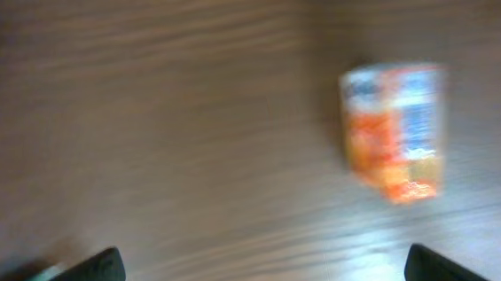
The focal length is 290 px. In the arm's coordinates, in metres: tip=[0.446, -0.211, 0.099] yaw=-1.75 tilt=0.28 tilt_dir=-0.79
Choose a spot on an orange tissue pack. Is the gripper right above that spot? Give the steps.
Orange tissue pack: pixel (391, 91)
Spot straight below the gripper: (241, 175)
Offset right in the picture ≈ 0.075 m
Offset up in the picture ≈ 0.056 m
Picture right, in the arm's axes = (cos(yaw), sin(yaw)) = (cos(-1.75), sin(-1.75)) = (-0.178, -0.984)
Picture up, in the arm's axes = (-sin(yaw), cos(yaw)) = (0.984, -0.178)
Move = offset right * picture right + offset up * picture up = 0.075 * (-0.178, -0.984) + 0.056 * (0.984, -0.178) = (0.042, -0.084) m
New position = tip + move = (0.446, -0.211) + (0.042, -0.084) = (0.488, -0.295) m
Distance to move = sqrt(0.042^2 + (-0.084)^2) = 0.094 m
Lined up (within 0.02 m)? 0.094 >= 0.02, so no
